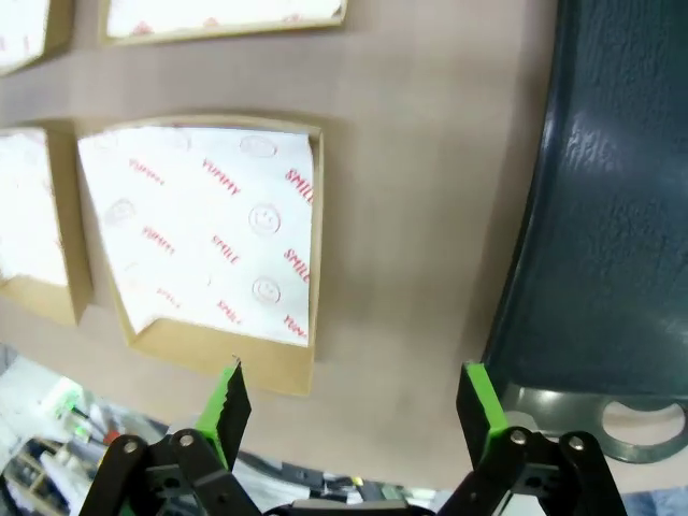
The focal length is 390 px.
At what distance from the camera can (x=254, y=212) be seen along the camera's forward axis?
206 millimetres

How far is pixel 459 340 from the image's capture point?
0.705 ft

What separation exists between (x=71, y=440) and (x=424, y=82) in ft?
2.580

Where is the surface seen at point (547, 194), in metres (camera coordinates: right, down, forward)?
(0.094, -0.033, 0.162)

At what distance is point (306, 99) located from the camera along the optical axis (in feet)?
0.576

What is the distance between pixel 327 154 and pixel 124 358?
0.241 metres

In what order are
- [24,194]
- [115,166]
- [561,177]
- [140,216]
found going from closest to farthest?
1. [561,177]
2. [115,166]
3. [140,216]
4. [24,194]

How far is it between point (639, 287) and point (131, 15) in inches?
12.40

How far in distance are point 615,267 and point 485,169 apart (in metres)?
0.089

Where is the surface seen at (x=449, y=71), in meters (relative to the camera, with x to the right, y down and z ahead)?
(0.048, -0.088, 0.157)

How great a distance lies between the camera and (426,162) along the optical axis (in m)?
0.178

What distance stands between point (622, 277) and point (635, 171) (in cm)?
5.8

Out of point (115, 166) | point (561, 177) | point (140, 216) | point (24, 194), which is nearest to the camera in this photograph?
point (561, 177)

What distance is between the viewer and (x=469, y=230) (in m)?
0.187

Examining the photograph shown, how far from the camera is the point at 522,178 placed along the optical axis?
0.171m

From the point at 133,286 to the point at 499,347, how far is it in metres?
0.225

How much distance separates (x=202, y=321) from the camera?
0.809ft

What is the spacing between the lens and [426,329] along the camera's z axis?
216mm

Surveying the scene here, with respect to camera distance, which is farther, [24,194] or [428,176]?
[24,194]

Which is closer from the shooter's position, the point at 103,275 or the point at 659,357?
the point at 659,357

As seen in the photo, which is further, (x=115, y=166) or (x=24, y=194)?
(x=24, y=194)

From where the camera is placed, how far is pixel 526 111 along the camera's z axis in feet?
0.516

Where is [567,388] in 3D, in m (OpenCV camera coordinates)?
(0.140, 0.077, 0.209)
